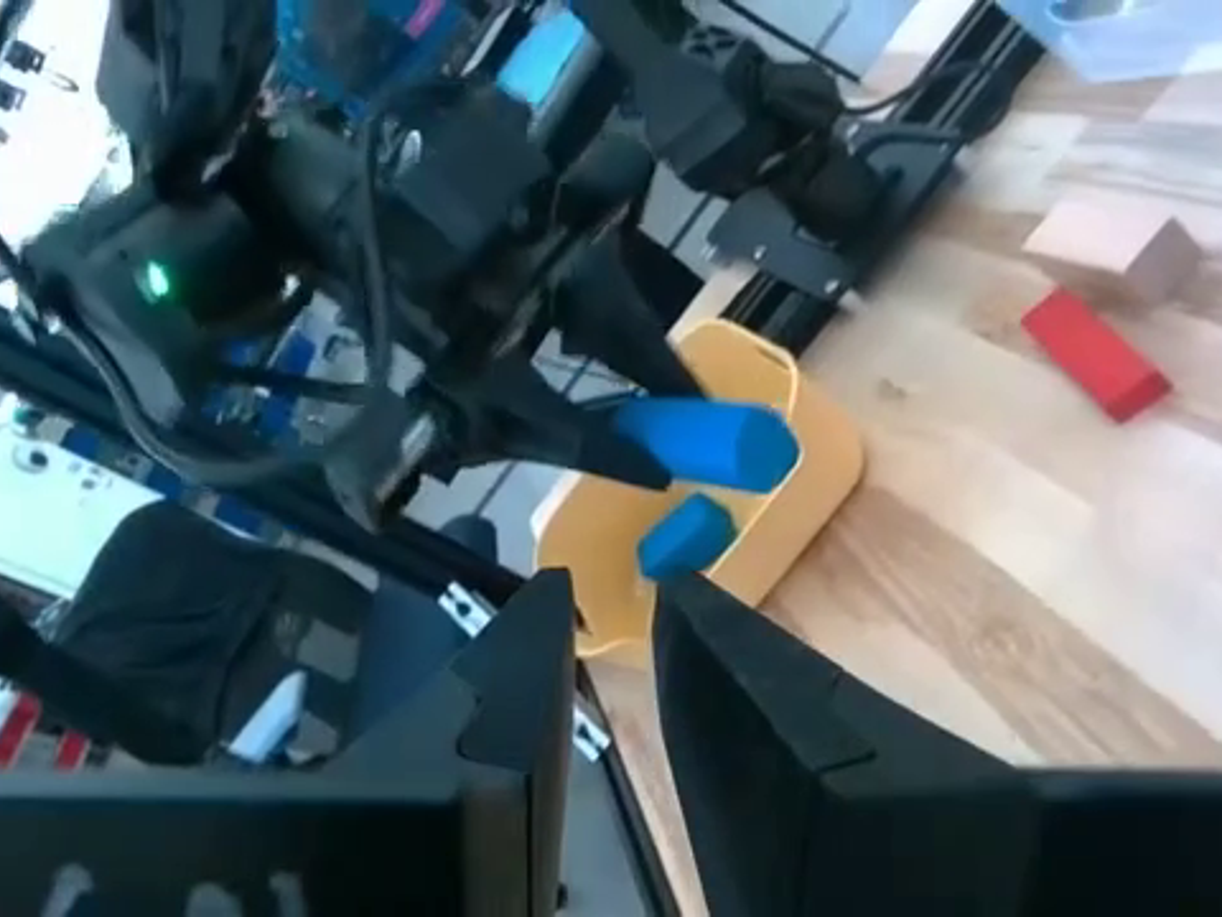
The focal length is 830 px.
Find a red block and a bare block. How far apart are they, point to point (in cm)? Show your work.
Red block: pixel (1083, 345), depth ≈ 37.0 cm
Bare block: pixel (1113, 245), depth ≈ 36.5 cm
Difference in the image plane ≈ 4.5 cm
Depth difference = 37.0 - 36.5 = 0.5 cm
Total distance = √(difference in the image plane² + depth difference²) = √(4.5² + 0.5²) = 4.5 cm
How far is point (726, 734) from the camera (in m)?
0.076
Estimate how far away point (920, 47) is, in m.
0.612
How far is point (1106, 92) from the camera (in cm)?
45.0
